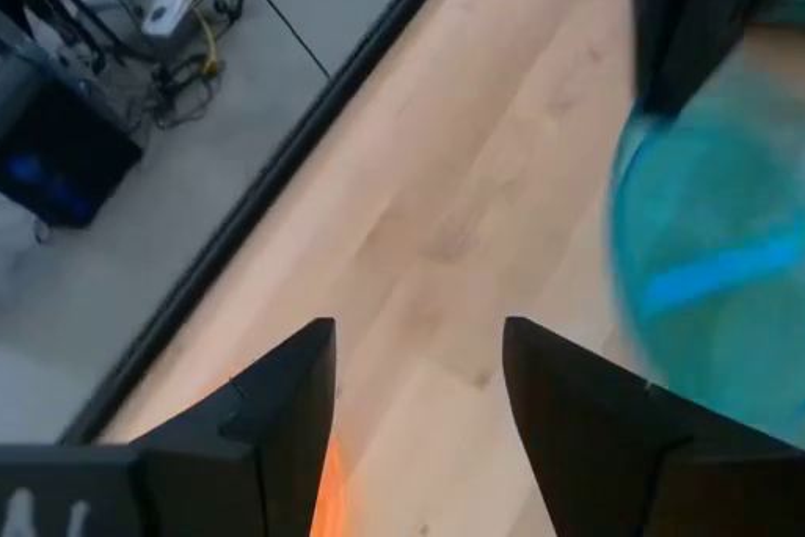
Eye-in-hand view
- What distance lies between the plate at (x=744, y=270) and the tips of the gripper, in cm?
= 15.0
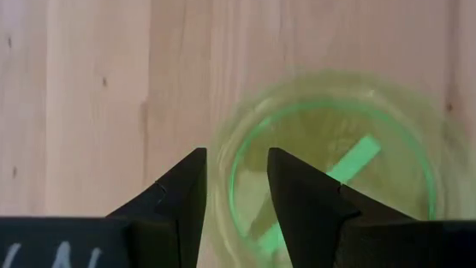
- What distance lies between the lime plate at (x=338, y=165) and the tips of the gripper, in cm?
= 9.2
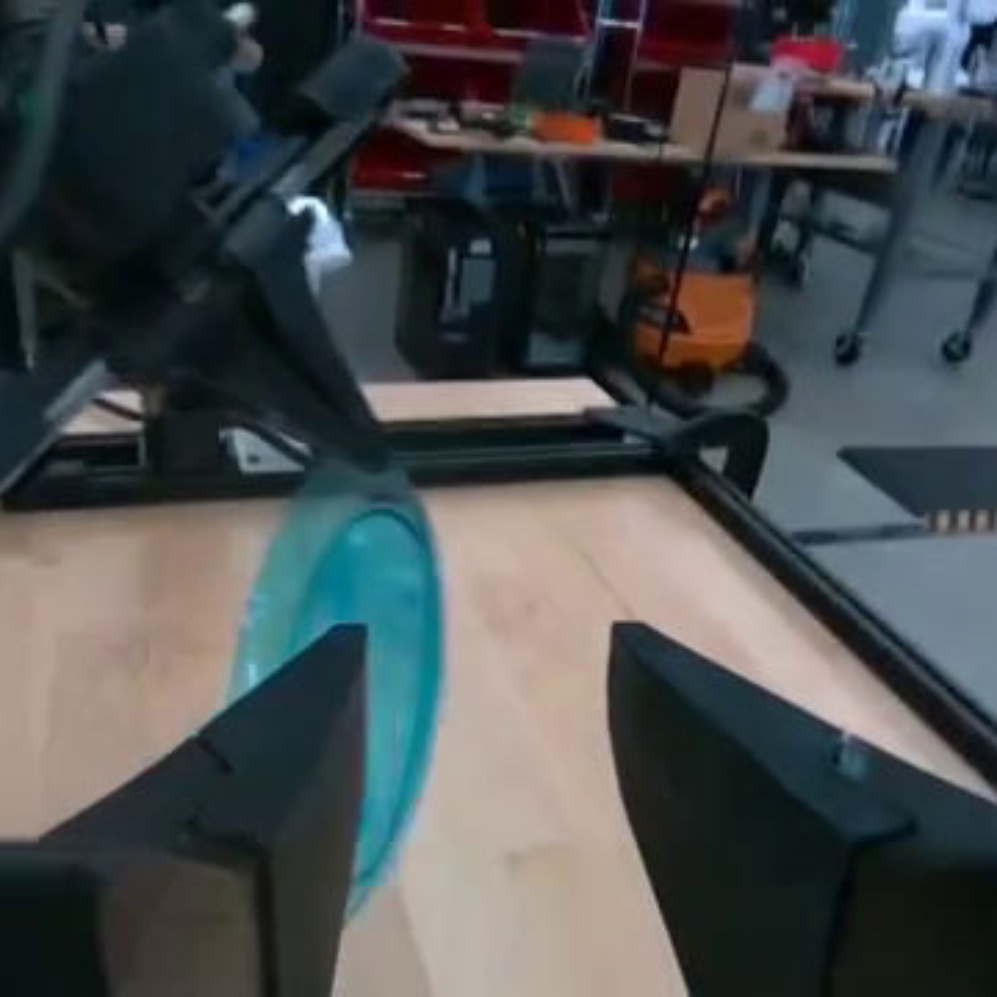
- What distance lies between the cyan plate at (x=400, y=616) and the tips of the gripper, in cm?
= 16.7
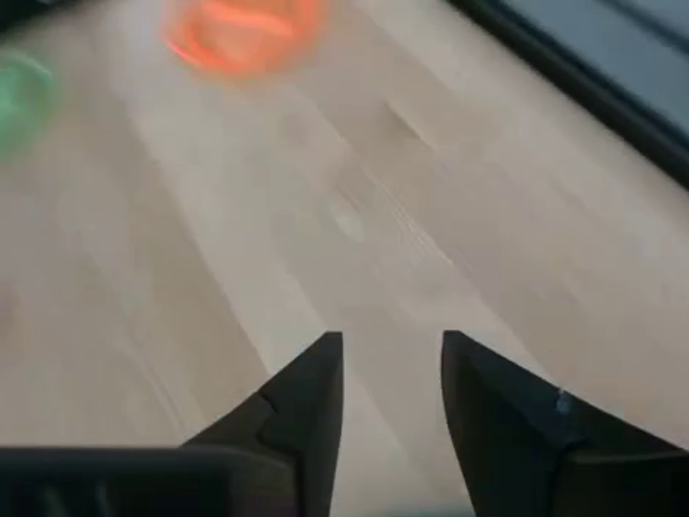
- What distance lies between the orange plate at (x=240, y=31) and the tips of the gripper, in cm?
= 43.9
